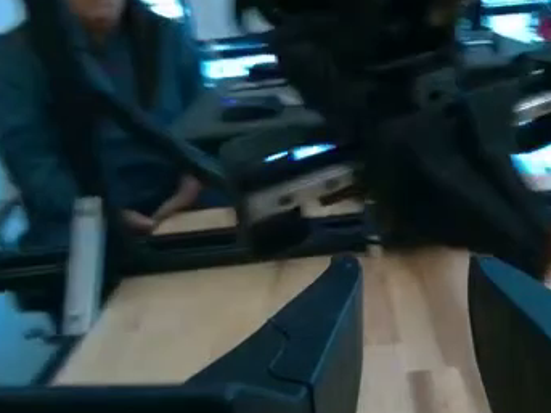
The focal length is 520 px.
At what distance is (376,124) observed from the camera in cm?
20.6

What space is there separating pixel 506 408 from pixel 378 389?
365 mm

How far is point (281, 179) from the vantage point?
0.702 ft

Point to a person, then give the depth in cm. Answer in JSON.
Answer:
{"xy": [24, 114], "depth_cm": 122.0}

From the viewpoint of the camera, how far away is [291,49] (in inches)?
10.81

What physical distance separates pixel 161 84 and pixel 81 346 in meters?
0.89

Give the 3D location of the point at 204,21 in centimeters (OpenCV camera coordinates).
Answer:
(-40.2, -108.9, 314.7)

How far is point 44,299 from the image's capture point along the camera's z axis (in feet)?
2.34

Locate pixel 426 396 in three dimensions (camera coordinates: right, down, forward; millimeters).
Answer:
(120, 151, 405)

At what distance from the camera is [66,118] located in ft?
1.95

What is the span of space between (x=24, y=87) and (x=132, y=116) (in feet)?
2.44

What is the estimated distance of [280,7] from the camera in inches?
9.80

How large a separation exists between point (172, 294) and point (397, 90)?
1.520 feet

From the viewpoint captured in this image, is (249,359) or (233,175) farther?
(233,175)

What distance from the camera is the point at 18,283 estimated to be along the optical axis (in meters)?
0.70

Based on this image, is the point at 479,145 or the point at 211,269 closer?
the point at 479,145

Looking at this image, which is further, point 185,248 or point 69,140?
point 185,248

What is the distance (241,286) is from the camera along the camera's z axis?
61.1 cm
